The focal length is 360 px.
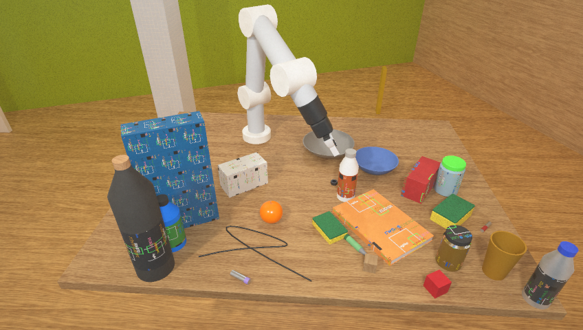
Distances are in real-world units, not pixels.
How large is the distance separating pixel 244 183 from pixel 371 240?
40.3cm

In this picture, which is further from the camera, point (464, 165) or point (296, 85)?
point (464, 165)

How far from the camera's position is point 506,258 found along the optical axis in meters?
0.771

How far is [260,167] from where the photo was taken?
106.8 centimetres

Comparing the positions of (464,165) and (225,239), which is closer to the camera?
(225,239)

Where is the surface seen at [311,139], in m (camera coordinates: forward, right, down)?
(1.298, 0.071, -0.091)

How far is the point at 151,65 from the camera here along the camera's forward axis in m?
2.167

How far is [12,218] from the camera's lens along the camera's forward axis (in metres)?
2.092

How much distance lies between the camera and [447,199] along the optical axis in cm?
100.1

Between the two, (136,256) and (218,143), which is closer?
(136,256)

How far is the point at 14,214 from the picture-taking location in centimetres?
212.1

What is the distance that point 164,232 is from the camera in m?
0.789

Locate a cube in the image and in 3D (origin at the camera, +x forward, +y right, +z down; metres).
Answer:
(437, 283), at (0.773, 0.317, 0.257)

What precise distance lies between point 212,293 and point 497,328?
1367 millimetres

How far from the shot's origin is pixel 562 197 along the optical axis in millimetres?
2263

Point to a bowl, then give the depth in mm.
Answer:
(376,160), 1213 mm

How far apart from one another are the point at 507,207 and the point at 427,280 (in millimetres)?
1727

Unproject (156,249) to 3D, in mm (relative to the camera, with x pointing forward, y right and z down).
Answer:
(774, -293, 183)

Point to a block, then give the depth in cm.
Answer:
(370, 263), 82.7 cm

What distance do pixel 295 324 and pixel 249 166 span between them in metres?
0.869
